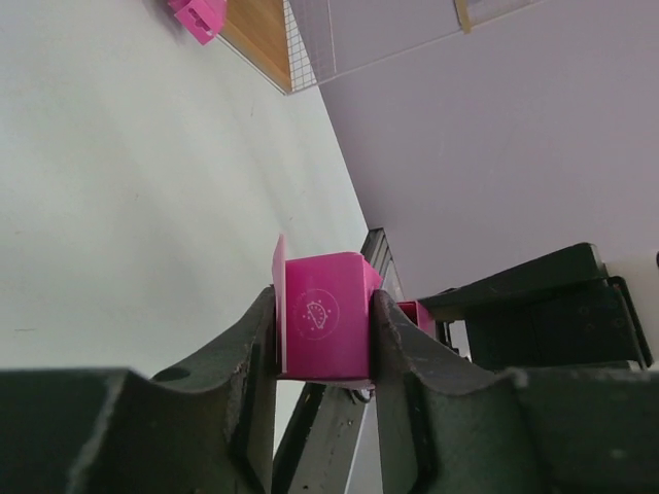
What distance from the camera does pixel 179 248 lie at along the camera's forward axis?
0.337m

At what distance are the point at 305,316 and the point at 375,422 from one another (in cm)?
59.9

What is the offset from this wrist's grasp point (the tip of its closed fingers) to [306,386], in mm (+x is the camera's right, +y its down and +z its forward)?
(-31, 151, 347)

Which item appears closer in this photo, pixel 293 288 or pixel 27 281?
pixel 293 288

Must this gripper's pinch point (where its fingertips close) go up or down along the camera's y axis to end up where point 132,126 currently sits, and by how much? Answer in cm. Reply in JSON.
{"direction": "up", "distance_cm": 11.5}

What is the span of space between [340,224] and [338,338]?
0.559 meters

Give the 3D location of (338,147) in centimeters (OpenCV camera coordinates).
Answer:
(0.9, -18.8, 73.6)

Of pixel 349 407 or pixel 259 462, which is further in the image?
pixel 349 407

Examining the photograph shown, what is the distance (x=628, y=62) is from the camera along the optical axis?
624 mm

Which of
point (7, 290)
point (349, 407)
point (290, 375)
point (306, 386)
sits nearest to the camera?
point (290, 375)

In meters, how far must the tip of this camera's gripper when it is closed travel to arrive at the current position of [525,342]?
0.142

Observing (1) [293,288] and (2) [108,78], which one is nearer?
(1) [293,288]

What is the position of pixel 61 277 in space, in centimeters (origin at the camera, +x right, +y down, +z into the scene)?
(-16.7, 1.7, 24.4)

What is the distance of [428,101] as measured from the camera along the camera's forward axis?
2.389 ft

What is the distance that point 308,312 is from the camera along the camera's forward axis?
0.126 meters

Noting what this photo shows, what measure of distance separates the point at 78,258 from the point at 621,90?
0.786m

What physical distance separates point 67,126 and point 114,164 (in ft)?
0.125

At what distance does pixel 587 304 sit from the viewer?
22.0 centimetres

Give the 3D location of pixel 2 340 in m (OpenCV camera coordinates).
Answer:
(-0.175, 0.048, 0.211)

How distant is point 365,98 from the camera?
754 millimetres

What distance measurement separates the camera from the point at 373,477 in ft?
2.020

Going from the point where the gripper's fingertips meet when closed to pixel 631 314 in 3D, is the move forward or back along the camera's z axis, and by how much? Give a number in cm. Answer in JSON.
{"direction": "forward", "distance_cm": 6.4}

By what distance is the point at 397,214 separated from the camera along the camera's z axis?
863 millimetres

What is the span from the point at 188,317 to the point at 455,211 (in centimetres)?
62.9

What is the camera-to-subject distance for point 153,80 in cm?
34.1

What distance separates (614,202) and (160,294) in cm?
78.6

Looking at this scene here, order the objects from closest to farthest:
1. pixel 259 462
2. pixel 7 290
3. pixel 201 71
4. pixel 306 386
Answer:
1. pixel 259 462
2. pixel 7 290
3. pixel 201 71
4. pixel 306 386
